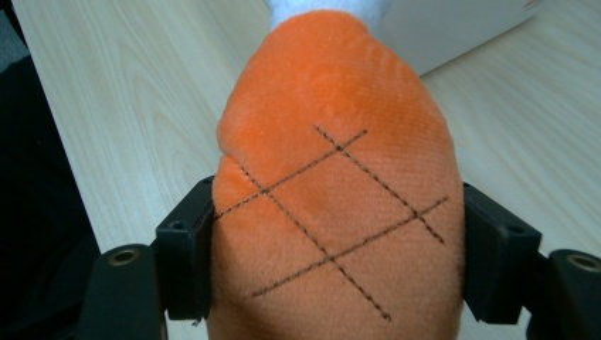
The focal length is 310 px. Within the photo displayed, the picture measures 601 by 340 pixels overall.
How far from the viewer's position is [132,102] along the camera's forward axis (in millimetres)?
237

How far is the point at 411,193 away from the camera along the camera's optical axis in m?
0.069

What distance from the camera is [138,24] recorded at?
26.7 cm

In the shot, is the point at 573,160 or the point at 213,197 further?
the point at 573,160

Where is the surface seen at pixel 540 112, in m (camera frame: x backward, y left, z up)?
(-0.213, -0.168, 0.040)

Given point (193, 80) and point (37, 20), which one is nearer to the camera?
point (193, 80)

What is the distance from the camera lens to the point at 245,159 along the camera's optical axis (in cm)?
7.5

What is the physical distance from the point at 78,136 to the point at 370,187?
0.798ft

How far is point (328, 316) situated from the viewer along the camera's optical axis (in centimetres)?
6.5

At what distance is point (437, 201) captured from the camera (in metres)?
0.071

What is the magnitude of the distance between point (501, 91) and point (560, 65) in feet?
0.169

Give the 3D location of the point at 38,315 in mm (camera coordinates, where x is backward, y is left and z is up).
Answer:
(-284, 242, -135)

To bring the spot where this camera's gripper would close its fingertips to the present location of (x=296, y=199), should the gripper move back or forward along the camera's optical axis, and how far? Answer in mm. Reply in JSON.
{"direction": "back", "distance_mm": 42}

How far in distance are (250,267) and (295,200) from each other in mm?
18

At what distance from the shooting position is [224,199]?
0.249 ft

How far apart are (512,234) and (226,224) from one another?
0.208 feet

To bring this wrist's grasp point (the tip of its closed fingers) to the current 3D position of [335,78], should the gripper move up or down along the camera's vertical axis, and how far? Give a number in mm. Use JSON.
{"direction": "up", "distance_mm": 28}

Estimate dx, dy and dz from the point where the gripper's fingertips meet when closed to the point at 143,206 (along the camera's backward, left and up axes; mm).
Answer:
(-93, 113, -18)

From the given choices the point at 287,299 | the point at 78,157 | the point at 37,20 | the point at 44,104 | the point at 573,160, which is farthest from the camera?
the point at 44,104

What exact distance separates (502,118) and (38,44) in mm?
378

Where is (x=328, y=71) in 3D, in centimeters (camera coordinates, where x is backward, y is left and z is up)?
(-7.5, -0.7, 2.4)

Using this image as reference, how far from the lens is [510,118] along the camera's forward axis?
213 mm

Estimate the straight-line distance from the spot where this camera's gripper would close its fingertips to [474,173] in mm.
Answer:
136

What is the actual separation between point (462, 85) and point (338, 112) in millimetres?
195

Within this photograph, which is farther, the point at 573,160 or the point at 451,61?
the point at 451,61

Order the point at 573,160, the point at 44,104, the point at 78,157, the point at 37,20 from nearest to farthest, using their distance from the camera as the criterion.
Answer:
the point at 573,160 < the point at 78,157 < the point at 37,20 < the point at 44,104

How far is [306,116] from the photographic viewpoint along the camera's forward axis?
7.3cm
